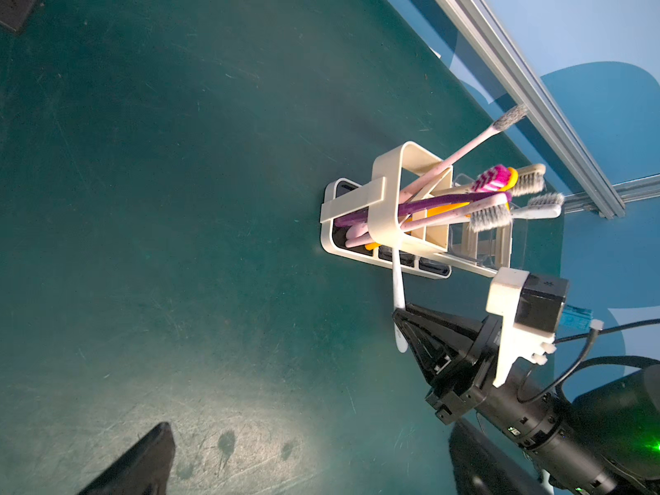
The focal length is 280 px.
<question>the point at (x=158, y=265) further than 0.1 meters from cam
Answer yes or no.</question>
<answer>yes</answer>
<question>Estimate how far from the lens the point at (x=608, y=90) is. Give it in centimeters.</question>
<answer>50.7</answer>
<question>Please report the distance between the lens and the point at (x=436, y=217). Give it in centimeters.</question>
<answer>21.3</answer>
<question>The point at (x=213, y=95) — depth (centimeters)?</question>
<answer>26.2</answer>
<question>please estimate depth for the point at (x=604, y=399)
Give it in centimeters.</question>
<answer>21.9</answer>
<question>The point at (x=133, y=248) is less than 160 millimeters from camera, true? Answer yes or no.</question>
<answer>no</answer>
